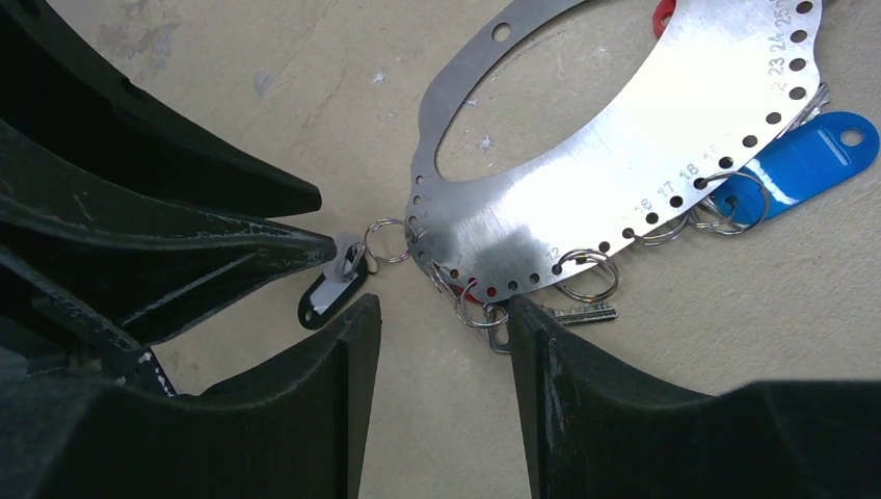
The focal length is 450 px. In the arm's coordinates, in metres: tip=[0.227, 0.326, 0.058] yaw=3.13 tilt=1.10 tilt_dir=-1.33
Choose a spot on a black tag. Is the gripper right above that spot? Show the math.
Black tag: at (328, 293)
Going straight down, the gripper lands at: (490, 306)
Error right in the image ≈ -0.086 m
Error up in the image ≈ 0.008 m
Image right, in the arm's axes = (cos(yaw), sin(yaw)) = (cos(3.13), sin(3.13)) = (-1.000, 0.012)
Image up, in the arm's axes = (-sin(yaw), cos(yaw)) = (-0.012, -1.000)
Move = error right · image right + error up · image up = -0.086 · (-1.000, 0.012) + 0.008 · (-0.012, -1.000) = (0.086, -0.009) m
Goal = tip + move = (0.227, 0.326) + (0.086, -0.009) = (0.313, 0.317) m
Length of the move = √(0.086² + (-0.009)²) = 0.086 m
Lined up (within 0.02 m)? 0.086 ≥ 0.02, so no
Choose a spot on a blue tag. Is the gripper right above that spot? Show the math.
Blue tag: at (808, 161)
Going straight down, the gripper lands at: (490, 306)
Error right in the image ≈ 0.111 m
Error up in the image ≈ 0.044 m
Image right, in the arm's axes = (cos(yaw), sin(yaw)) = (cos(3.13), sin(3.13)) = (-1.000, 0.012)
Image up, in the arm's axes = (-sin(yaw), cos(yaw)) = (-0.012, -1.000)
Move = error right · image right + error up · image up = 0.111 · (-1.000, 0.012) + 0.044 · (-0.012, -1.000) = (-0.112, -0.043) m
Goal = tip + move = (0.227, 0.326) + (-0.112, -0.043) = (0.115, 0.283) m
Length of the move = √((-0.112)² + (-0.043)²) = 0.120 m
Lined up (within 0.02 m)? 0.120 ≥ 0.02, so no
